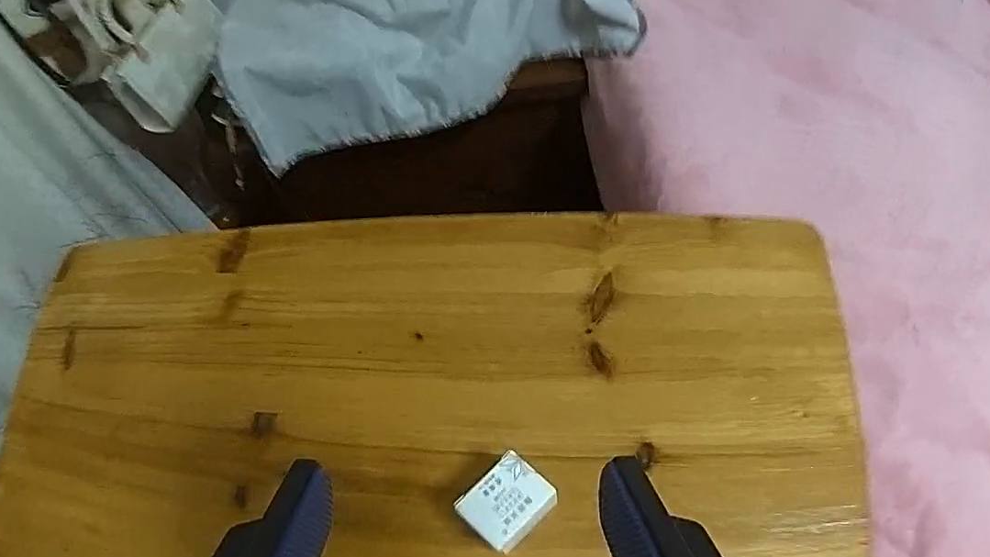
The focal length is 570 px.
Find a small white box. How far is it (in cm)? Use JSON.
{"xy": [506, 501], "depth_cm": 26.0}
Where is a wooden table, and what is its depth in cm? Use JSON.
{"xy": [414, 337], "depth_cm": 35.2}
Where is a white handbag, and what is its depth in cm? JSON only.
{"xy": [155, 41], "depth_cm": 62.1}
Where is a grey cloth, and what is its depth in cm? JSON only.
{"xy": [414, 24], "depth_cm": 65.0}
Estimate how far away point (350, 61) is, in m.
0.652
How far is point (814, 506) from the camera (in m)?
0.264
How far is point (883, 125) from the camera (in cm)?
50.7
